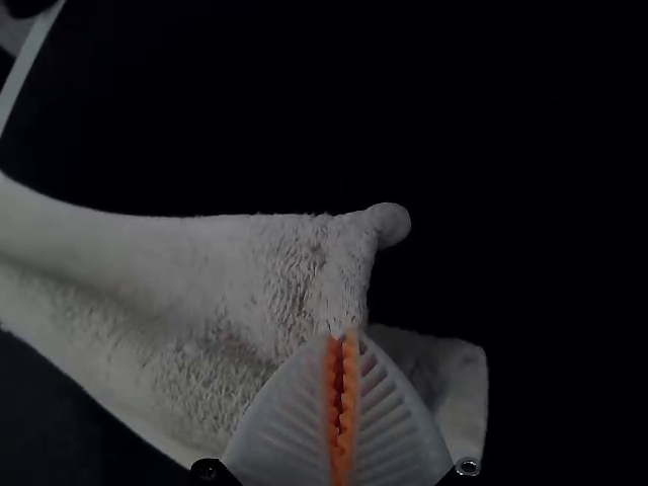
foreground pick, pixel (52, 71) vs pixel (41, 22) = pixel (52, 71)
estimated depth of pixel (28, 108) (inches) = 23.0
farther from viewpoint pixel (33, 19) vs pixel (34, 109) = pixel (33, 19)
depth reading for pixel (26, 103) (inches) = 23.6
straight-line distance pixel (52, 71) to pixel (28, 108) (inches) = 2.2
